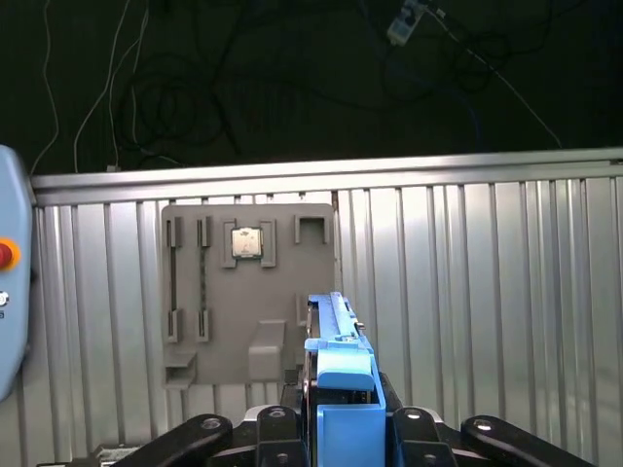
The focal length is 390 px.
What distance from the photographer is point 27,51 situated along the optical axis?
4.250ft

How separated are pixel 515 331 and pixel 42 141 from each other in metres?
1.496

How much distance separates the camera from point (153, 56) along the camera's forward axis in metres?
1.298

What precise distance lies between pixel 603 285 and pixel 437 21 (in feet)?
3.816

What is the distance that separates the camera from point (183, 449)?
9.2cm

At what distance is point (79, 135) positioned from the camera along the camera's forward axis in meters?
1.295

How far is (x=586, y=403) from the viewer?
1.618 feet

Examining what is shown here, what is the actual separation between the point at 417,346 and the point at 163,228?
341 mm

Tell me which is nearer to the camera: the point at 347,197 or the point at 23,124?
the point at 347,197

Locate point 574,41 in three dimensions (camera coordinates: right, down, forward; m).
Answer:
(0.931, -0.698, 1.346)

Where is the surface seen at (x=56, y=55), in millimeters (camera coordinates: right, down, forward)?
(-868, -623, 1296)

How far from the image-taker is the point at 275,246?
18.34 inches

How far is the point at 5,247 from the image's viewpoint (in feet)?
1.373

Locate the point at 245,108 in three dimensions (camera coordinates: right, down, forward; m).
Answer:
(-0.224, -0.443, 1.305)

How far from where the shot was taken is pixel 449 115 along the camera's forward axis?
133.9 cm

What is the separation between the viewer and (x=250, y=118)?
1.306 meters

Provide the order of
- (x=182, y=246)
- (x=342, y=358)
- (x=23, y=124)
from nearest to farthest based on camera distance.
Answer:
1. (x=342, y=358)
2. (x=182, y=246)
3. (x=23, y=124)

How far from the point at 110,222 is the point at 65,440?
0.275 meters

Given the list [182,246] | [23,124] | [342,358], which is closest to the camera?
[342,358]

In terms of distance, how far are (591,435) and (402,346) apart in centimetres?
27.5

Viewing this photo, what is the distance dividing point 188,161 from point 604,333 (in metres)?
1.196

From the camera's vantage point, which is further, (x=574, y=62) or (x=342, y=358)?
(x=574, y=62)

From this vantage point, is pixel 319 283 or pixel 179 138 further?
pixel 179 138
